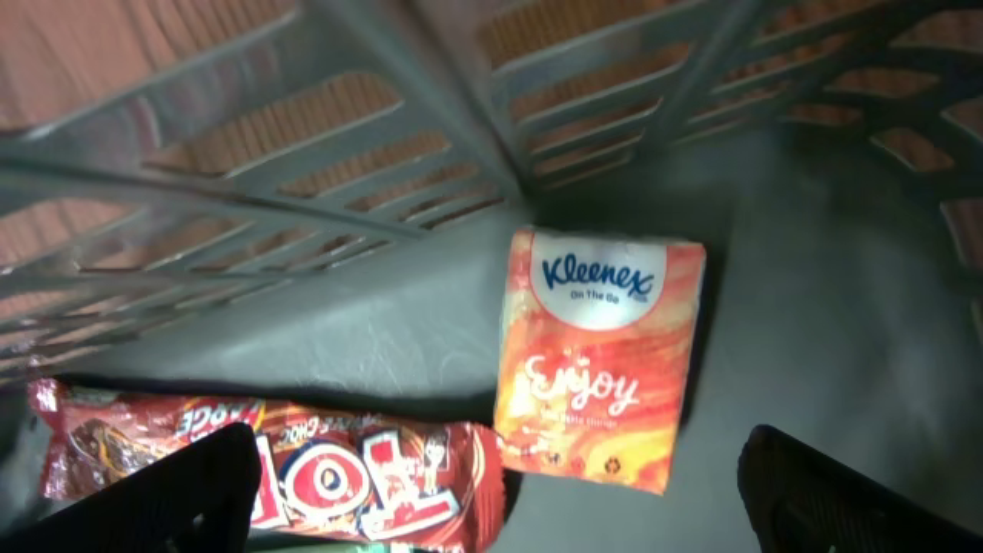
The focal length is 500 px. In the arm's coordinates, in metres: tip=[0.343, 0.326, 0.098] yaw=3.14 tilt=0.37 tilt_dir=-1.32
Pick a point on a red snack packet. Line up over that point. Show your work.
Red snack packet: pixel (374, 478)
Spot straight below the gripper: (508, 376)
Error right in the picture ≈ -0.044 m
Error up in the picture ≈ -0.038 m
Picture right, in the arm's axes = (cos(yaw), sin(yaw)) = (cos(3.14), sin(3.14)) = (-1.000, 0.002)
Picture up, in the arm's axes = (-sin(yaw), cos(yaw)) = (-0.002, -1.000)
Move = error right × picture right + error up × picture up = -0.044 × (-1.000, 0.002) + (-0.038) × (-0.002, -1.000) = (0.044, 0.038) m
New position = tip + move = (0.343, 0.326) + (0.044, 0.038) = (0.387, 0.364) m
Length of the move = √(0.044² + 0.038²) = 0.058 m
Already lined up (within 0.02 m)? 0.058 ≥ 0.02, so no
